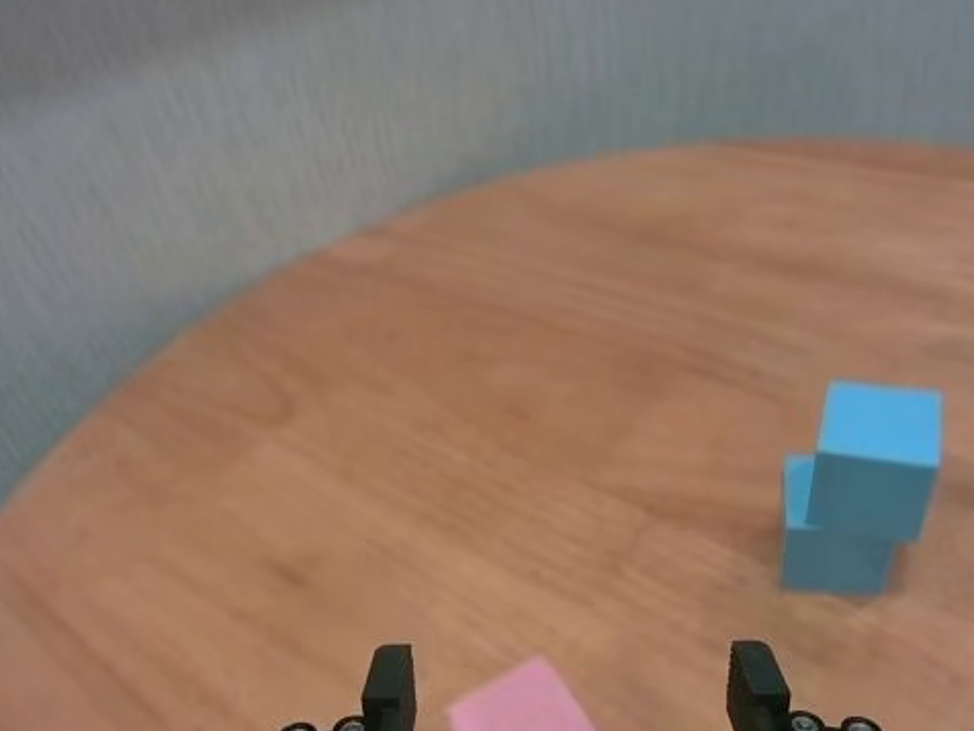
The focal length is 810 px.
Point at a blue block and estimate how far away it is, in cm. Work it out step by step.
Pixel: (878, 447)
Edges: (866, 536), (889, 388)
Size in the image = sqrt((889 - 866)^2 + (536 - 388)^2) = 150 px
Actual size ≈ 4.2 cm
Distance = focal length * actual size / size in the image = 810 * 4.2 / 150 = 22.7 cm
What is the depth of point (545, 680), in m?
0.207
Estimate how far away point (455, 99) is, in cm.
47.3
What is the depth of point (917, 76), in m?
0.748
